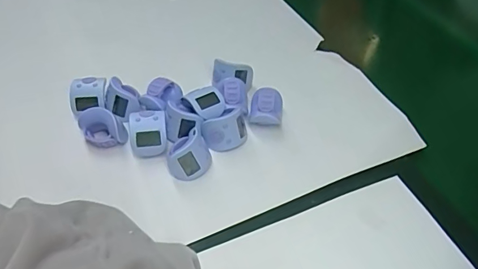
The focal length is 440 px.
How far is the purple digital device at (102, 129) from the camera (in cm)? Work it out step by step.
Opposite edges: (79, 127), (125, 127)
Actual size ≈ 4.0 cm
Size in the image = 125 - 79 = 46 px
Distance = focal length × actual size / size in the image = 440 × 4.0 / 46 = 38.3 cm
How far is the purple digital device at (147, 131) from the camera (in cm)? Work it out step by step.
Opposite edges: (147, 110), (147, 157)
Actual size ≈ 4.0 cm
Size in the image = 157 - 110 = 47 px
Distance = focal length × actual size / size in the image = 440 × 4.0 / 47 = 37.4 cm
